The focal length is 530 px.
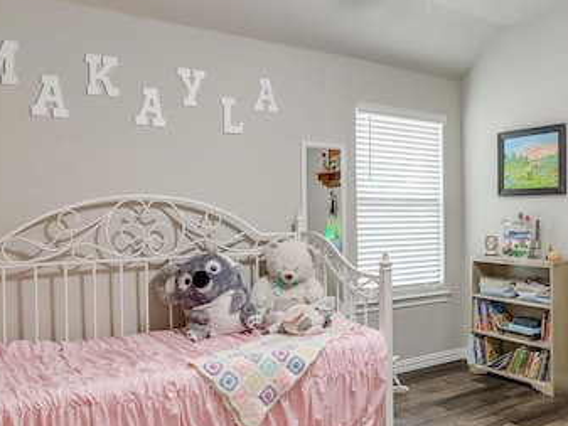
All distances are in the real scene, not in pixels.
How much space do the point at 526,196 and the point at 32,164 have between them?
293 centimetres

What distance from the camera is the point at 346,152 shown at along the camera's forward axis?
11.8 ft

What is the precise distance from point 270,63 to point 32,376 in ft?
7.01

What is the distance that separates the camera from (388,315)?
262 cm

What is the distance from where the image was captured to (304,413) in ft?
7.66

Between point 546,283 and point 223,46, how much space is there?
8.32 feet

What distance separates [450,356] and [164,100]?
2.72 metres

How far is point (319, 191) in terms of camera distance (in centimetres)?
351

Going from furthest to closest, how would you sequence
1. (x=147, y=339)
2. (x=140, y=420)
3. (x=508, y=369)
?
(x=508, y=369) > (x=147, y=339) > (x=140, y=420)

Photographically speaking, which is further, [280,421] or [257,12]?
[257,12]

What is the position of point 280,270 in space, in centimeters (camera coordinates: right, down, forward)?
(0, 32, 302)

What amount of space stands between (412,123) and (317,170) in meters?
0.90

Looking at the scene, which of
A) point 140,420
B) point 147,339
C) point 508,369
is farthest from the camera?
point 508,369

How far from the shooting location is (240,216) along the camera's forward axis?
129 inches

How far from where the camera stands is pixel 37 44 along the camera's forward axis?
9.32ft

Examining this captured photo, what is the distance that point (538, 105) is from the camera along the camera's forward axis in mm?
3385

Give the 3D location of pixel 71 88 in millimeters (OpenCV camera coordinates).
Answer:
(-1028, -619, 2901)

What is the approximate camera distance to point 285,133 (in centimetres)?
342

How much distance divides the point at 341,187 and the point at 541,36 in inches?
66.9

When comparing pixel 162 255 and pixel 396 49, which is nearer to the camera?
pixel 162 255

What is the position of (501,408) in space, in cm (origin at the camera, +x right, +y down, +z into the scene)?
(128, 115, 293)

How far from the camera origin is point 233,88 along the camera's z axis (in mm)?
3282

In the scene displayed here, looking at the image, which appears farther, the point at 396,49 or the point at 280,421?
the point at 396,49
